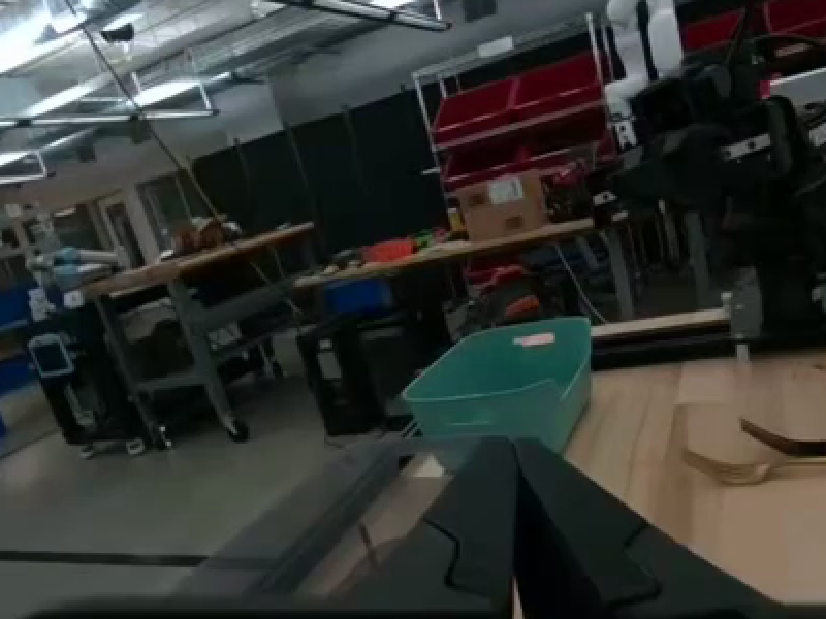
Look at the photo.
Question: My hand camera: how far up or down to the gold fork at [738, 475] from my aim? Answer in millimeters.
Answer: 188 down

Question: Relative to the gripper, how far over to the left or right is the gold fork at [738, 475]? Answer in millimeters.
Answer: 189 to the right

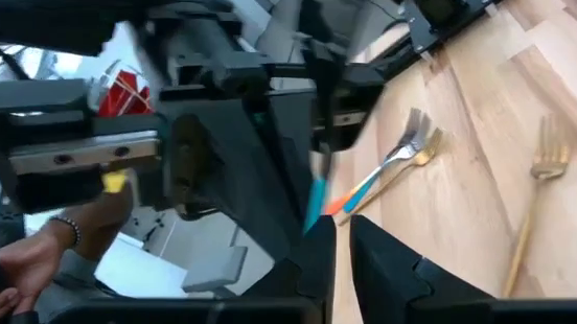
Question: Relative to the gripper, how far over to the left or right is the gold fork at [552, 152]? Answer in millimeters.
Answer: 205 to the right

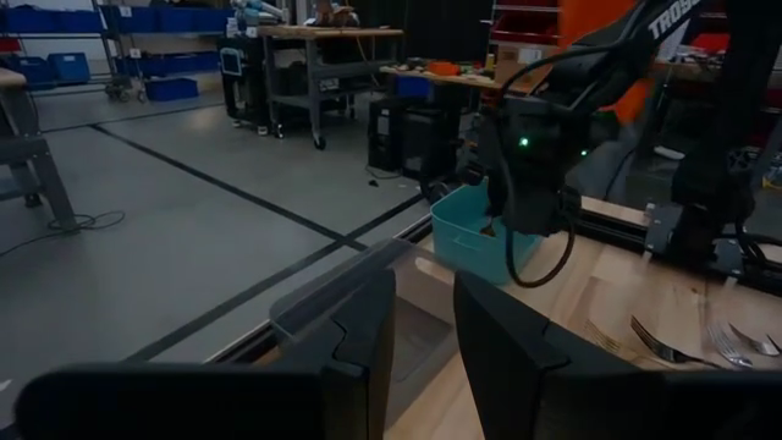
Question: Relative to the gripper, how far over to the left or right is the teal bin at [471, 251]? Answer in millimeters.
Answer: 86 to the right

